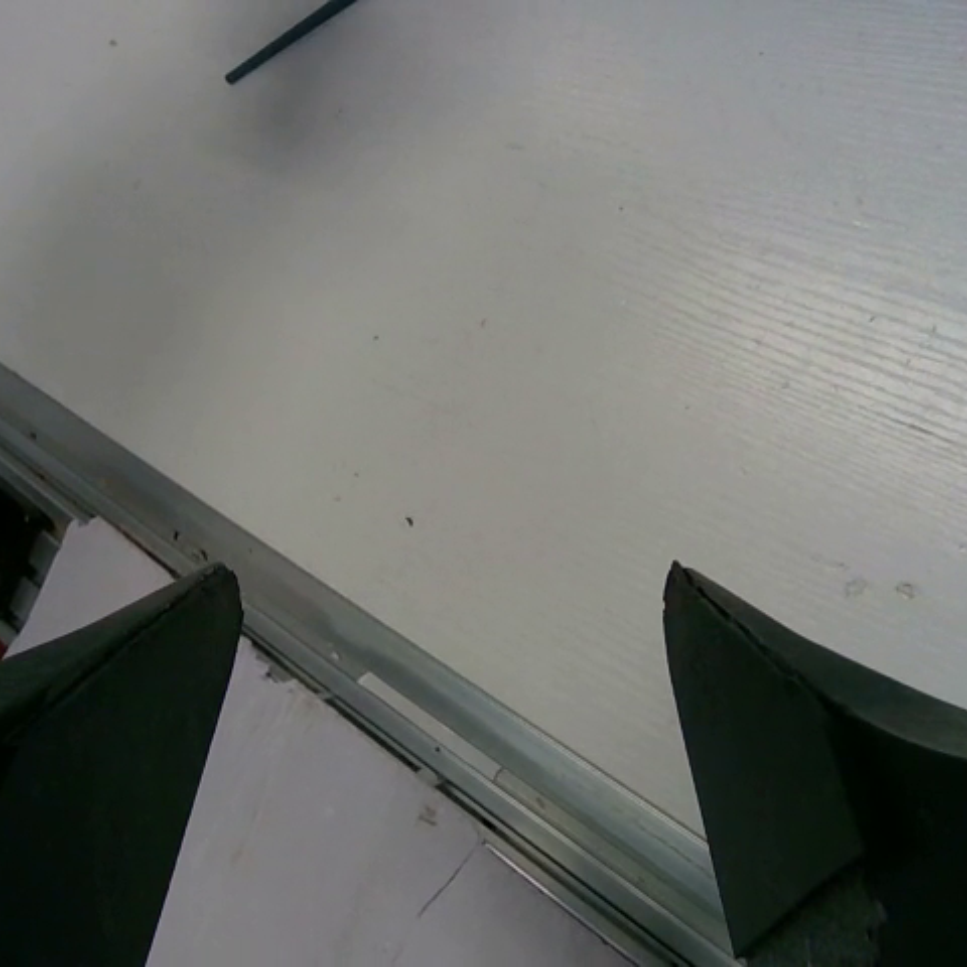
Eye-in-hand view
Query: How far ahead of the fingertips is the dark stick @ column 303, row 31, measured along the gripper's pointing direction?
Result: 35.6 cm
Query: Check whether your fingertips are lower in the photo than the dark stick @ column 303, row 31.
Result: yes
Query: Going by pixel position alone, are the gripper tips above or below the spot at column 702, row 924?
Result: above
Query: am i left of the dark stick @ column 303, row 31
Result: no
